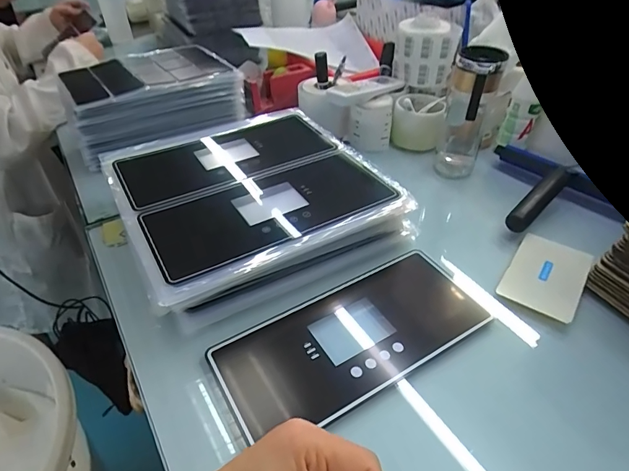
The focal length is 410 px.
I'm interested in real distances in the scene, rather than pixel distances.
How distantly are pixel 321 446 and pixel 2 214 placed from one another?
97.9 centimetres

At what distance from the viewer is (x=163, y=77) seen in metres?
0.687

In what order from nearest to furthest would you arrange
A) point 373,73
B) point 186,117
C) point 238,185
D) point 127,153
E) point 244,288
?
point 244,288 < point 238,185 < point 127,153 < point 186,117 < point 373,73

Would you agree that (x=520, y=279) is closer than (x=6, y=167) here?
Yes

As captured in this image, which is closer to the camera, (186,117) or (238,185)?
(238,185)

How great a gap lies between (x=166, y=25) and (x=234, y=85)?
0.589 meters

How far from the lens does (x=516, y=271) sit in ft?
1.617

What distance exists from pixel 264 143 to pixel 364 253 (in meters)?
0.225

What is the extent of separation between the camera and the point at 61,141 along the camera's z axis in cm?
85.4

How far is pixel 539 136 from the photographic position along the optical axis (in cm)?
68.5

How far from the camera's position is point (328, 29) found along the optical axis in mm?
957

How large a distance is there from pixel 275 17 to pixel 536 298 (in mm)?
979

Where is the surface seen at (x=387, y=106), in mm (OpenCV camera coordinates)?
(120, -215, 685)

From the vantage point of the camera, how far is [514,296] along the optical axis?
1.531 feet

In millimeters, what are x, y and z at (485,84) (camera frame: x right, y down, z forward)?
(230, -203, 556)

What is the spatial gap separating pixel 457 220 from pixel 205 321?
0.510 m

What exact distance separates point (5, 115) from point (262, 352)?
646 millimetres

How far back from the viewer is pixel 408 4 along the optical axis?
0.801 meters

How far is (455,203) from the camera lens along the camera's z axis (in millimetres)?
736

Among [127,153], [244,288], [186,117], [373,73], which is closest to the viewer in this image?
[244,288]

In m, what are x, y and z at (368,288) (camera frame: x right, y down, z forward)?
(0.164, 0.165, 1.252)

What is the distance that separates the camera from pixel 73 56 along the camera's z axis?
821 mm

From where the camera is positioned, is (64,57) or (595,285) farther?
(64,57)
